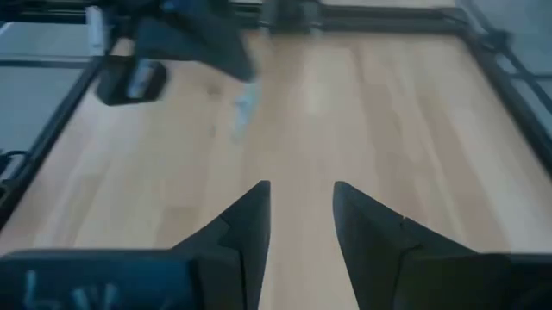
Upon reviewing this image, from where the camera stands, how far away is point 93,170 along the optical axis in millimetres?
383

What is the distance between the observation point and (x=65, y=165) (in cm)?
38.8

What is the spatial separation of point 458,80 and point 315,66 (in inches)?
10.38

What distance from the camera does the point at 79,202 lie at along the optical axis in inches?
13.97

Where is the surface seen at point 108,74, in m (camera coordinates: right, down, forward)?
(-0.124, -0.059, 0.206)

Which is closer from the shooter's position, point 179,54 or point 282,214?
point 179,54

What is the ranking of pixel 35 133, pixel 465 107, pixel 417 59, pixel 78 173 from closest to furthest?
pixel 78 173 < pixel 35 133 < pixel 465 107 < pixel 417 59

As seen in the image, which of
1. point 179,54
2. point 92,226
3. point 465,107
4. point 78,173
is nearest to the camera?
point 179,54

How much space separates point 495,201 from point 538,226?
5.1cm

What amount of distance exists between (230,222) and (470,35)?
0.691 meters

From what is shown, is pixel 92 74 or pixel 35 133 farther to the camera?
pixel 92 74

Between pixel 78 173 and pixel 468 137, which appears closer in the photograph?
pixel 78 173

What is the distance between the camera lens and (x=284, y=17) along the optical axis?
0.585 m

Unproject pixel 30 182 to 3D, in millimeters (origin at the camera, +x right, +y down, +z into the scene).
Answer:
(-331, 40, 374)

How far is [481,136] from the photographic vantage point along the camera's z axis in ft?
1.416

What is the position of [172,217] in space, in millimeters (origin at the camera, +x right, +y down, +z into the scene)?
(-127, 79, 346)

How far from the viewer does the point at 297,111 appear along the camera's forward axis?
457 mm

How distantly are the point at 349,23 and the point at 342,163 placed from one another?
0.351 m

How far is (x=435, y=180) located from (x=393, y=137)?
8.6 centimetres

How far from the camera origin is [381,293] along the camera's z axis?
0.228ft

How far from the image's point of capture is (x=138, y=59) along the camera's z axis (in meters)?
0.216

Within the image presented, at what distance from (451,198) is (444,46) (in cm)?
36.3

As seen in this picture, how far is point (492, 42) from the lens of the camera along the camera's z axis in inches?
21.49
